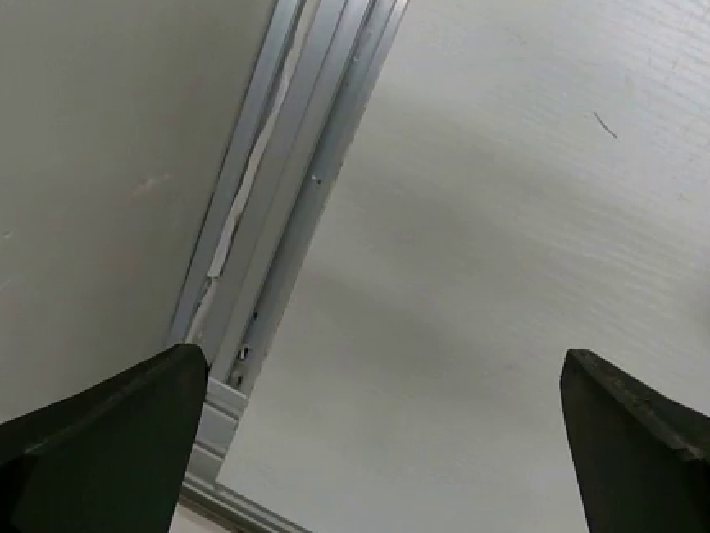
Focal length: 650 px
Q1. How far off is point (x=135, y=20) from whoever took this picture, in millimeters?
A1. ~212 millimeters

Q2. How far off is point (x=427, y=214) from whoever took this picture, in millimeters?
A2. ~271 millimeters

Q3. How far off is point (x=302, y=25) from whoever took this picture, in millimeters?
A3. ~276 millimeters

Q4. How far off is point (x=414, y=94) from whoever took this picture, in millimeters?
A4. ~257 millimeters

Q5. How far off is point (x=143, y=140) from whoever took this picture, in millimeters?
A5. ~254 millimeters

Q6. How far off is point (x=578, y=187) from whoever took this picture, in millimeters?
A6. ~249 millimeters

